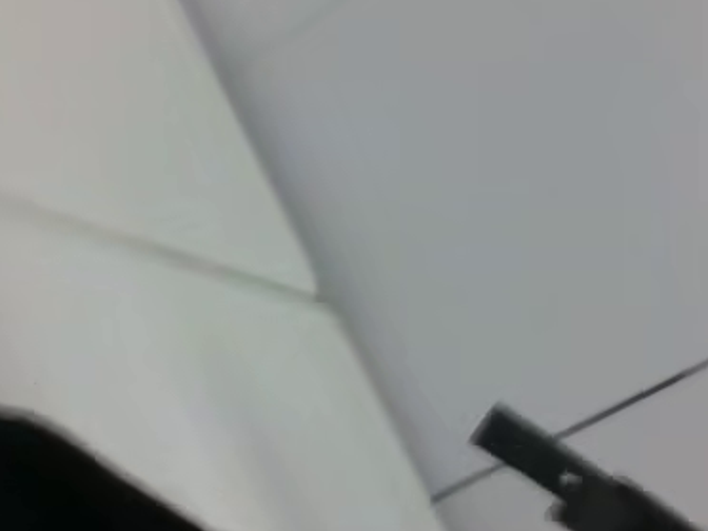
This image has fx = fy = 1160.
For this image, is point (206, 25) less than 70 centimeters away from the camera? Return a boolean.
false

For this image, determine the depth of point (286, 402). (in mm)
647 millimeters

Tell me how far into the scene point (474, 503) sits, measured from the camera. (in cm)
79.9 centimeters

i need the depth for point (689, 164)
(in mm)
772 millimeters

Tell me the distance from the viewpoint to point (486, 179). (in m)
0.816 meters

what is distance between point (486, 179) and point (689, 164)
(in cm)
13.1 centimeters

